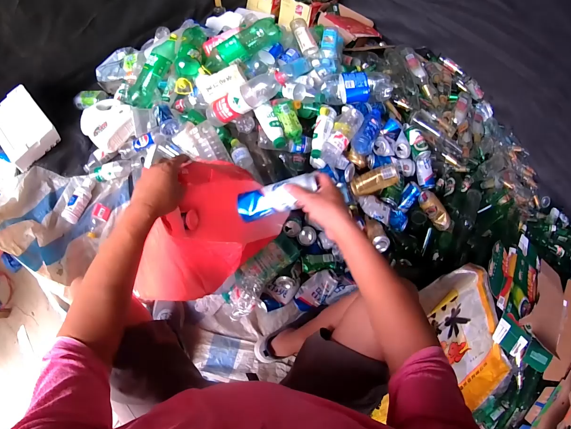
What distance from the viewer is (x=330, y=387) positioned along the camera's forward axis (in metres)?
0.493

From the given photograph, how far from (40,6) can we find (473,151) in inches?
72.89

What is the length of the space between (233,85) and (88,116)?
0.622 metres

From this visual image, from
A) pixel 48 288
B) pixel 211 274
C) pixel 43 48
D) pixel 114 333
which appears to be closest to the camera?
pixel 114 333

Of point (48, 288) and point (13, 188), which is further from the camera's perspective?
point (13, 188)

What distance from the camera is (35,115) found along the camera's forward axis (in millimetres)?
781

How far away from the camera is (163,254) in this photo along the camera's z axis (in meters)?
0.696

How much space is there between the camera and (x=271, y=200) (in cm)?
56.2

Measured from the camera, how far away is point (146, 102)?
96.7 cm

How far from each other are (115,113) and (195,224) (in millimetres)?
549

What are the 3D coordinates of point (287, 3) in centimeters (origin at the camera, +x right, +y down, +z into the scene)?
(7.7, -115.3, 130.1)

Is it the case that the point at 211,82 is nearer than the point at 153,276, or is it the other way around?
the point at 153,276

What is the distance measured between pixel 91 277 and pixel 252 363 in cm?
64.5

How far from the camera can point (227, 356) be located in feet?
2.737

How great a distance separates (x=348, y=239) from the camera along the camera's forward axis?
1.567 ft

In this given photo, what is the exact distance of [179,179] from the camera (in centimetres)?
49.0

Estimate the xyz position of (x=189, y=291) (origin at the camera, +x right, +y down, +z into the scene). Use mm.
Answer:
(-230, 189, 664)

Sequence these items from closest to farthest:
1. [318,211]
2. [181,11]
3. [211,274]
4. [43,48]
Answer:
[318,211] → [211,274] → [43,48] → [181,11]

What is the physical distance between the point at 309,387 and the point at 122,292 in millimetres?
411

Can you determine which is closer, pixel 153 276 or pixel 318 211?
pixel 318 211

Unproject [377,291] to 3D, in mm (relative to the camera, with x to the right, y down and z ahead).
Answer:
(150, 120, 438)

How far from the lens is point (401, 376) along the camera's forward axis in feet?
1.148

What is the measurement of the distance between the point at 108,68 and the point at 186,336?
1.259 metres
